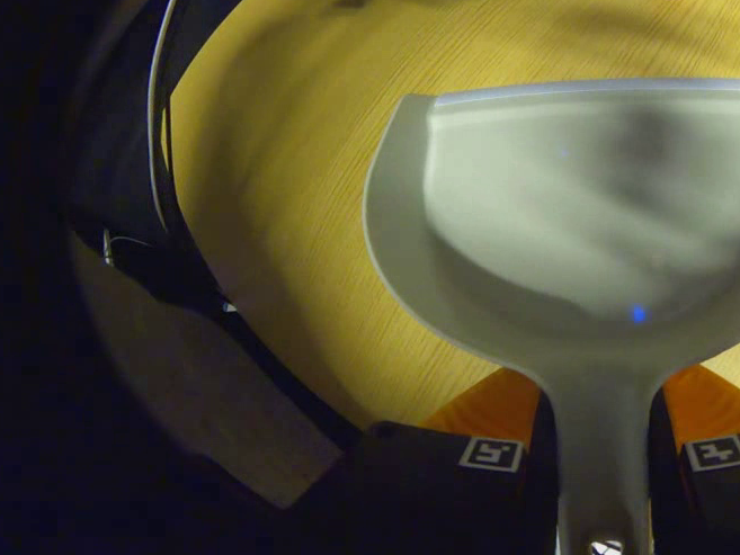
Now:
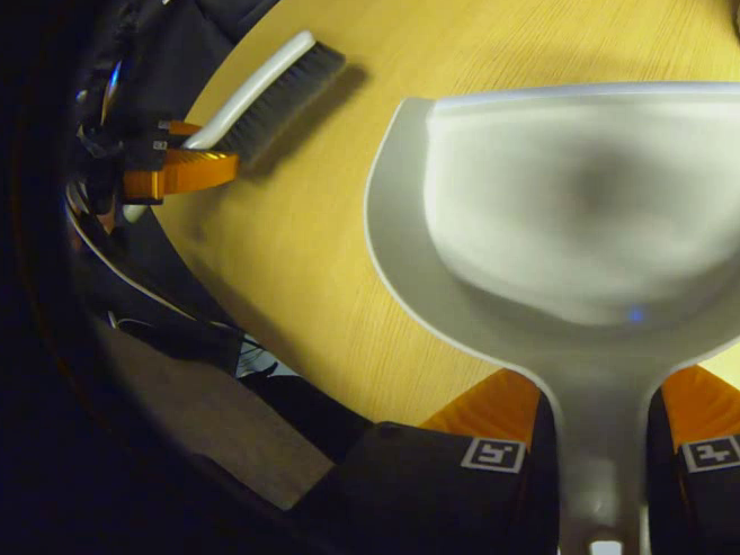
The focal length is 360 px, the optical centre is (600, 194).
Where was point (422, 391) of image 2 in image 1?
hidden
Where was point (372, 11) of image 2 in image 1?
out of view
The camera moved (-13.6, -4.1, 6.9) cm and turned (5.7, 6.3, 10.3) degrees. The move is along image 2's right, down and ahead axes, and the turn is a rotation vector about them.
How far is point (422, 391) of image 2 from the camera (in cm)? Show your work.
In image 1: hidden, so can't triangulate
Estimated depth ~ 20.4 cm
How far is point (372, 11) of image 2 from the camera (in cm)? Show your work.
In image 1: out of view, so can't triangulate
Estimated depth ~ 33.2 cm
